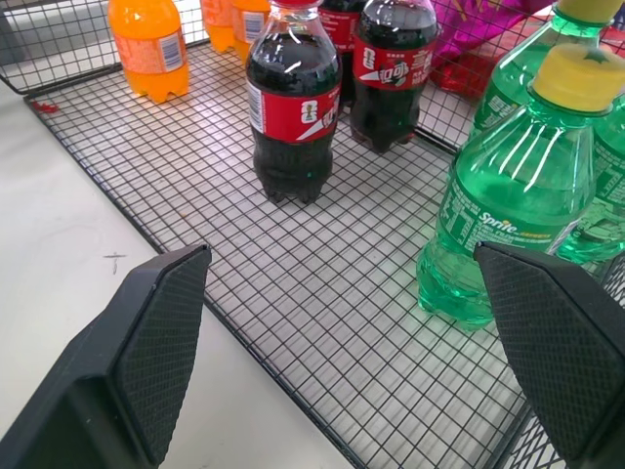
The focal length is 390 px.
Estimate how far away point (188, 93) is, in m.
0.40
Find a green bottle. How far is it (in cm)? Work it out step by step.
Location: (527, 195)
Endpoints: (472, 139), (570, 224)
Apparent size = √((570 - 472)² + (224 - 139)²) = 130 px
Real size ≈ 5.8 cm
Distance = focal length · real size / apparent size = 390 · 5.8 / 130 = 17.4 cm
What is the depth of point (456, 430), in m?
0.20
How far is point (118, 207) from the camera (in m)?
0.29
